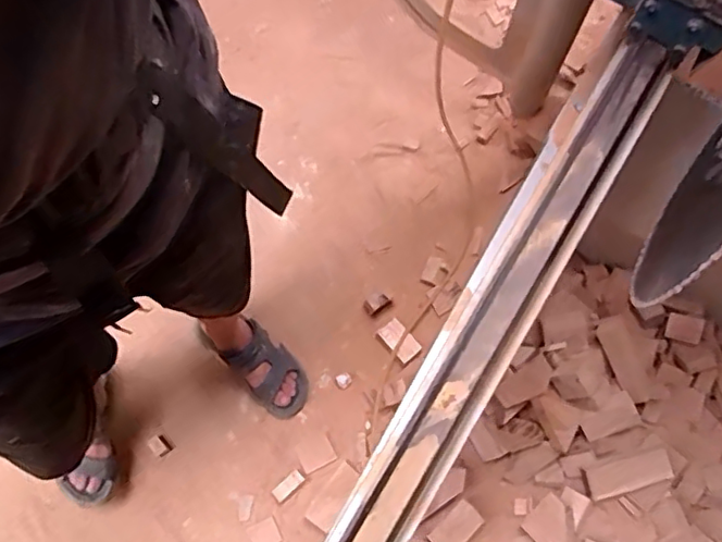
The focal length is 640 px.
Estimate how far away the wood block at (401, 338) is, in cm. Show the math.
Opposite edges: (384, 324), (414, 357)
Physical span ≈ 9.2 cm
Span in the image = sqrt((414 - 384)^2 + (357 - 324)^2) = 45 px
Depth = focal length * physical span / span in the image = 640 * 9.2 / 45 = 130.8 cm
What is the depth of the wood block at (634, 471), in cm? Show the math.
Opposite edges: (587, 484), (671, 462)
Physical span ≈ 15.5 cm
Span in the image = sqrt((671 - 587)^2 + (484 - 462)^2) = 87 px
Depth = focal length * physical span / span in the image = 640 * 15.5 / 87 = 114.0 cm
